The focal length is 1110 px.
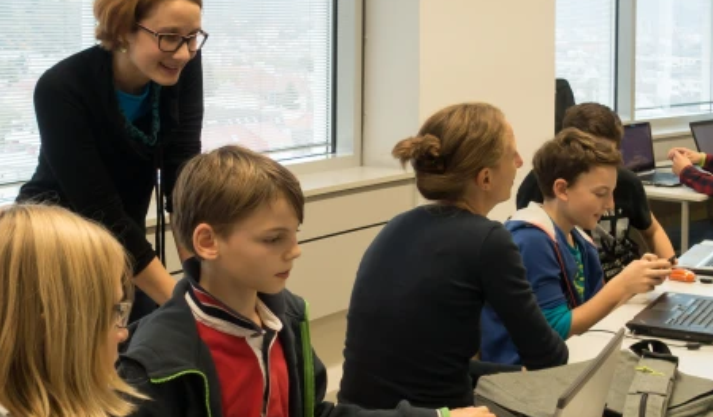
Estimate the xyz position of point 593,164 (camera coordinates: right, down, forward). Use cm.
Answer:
(61, -12, 286)

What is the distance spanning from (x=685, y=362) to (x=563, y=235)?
615 mm

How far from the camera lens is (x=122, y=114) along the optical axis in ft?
8.49

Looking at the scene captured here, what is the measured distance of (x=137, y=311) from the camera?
9.52 ft

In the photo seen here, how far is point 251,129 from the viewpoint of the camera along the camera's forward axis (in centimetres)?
435

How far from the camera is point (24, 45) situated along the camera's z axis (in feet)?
11.3

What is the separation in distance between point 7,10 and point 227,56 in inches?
38.3

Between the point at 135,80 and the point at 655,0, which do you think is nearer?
the point at 135,80

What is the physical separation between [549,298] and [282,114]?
203 centimetres

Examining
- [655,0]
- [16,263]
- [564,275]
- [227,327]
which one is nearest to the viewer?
[16,263]

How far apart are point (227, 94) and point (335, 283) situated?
806 millimetres

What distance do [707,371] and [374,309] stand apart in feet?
2.39

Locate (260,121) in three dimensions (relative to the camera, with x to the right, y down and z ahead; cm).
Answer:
(-37, -34, 438)

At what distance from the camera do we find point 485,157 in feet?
7.76

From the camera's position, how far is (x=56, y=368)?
118cm

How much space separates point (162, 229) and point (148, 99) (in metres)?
0.39

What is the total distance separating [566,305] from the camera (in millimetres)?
2757

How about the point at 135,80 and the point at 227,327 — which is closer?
the point at 227,327

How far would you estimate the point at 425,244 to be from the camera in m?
2.31

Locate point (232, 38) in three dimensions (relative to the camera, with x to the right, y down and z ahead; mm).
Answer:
(-458, -626, 4212)

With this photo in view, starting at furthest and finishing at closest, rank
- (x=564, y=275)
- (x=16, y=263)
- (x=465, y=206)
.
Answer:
1. (x=564, y=275)
2. (x=465, y=206)
3. (x=16, y=263)

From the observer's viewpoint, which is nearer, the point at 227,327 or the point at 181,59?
the point at 227,327

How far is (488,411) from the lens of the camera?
1.97 metres
